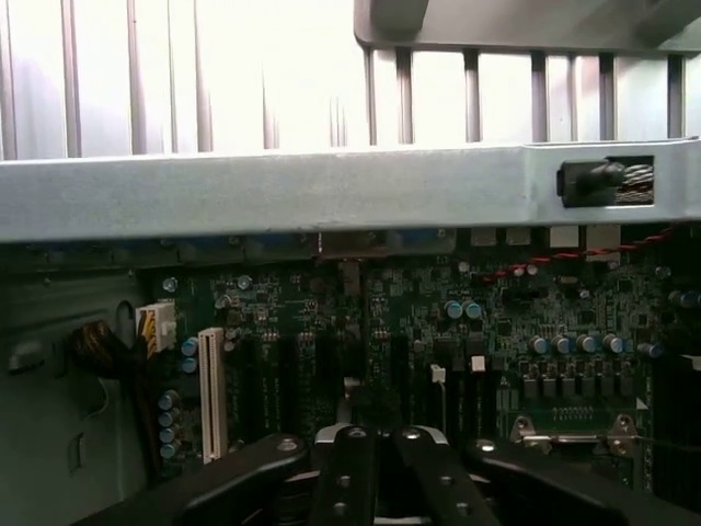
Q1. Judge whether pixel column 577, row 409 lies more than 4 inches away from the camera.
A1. Yes.

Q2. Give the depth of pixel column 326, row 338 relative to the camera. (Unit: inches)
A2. Approximately 9.3 inches.

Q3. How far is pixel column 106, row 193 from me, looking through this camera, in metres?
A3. Approximately 0.087 metres.

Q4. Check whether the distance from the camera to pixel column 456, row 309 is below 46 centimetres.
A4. Yes.

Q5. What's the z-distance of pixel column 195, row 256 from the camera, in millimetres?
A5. Approximately 129 millimetres.

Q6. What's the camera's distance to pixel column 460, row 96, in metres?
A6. Approximately 0.252 metres.

